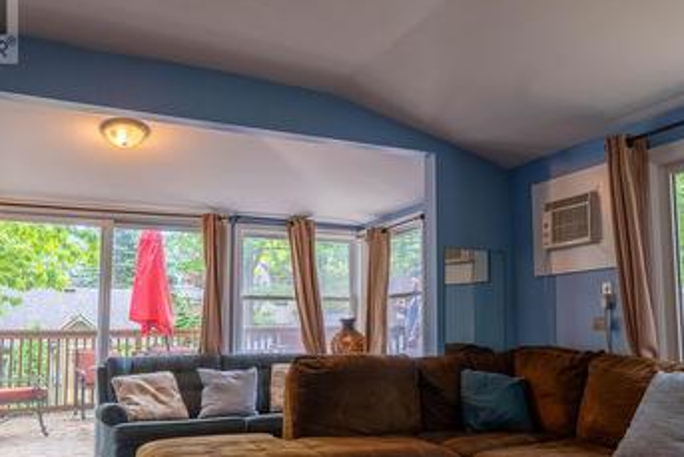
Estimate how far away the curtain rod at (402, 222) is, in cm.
566.6
